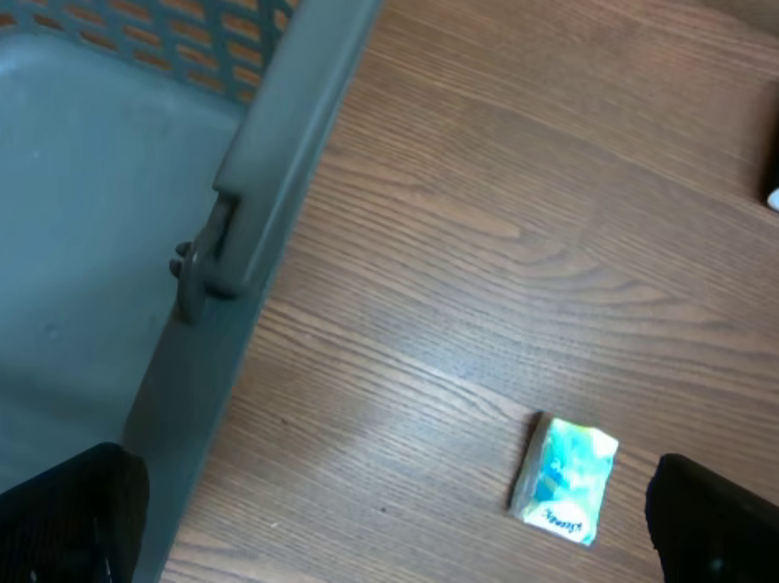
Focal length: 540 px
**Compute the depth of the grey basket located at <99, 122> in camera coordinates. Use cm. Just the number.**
37.9

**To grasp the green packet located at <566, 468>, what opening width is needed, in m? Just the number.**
0.054

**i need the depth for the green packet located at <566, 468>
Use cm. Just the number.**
35.2

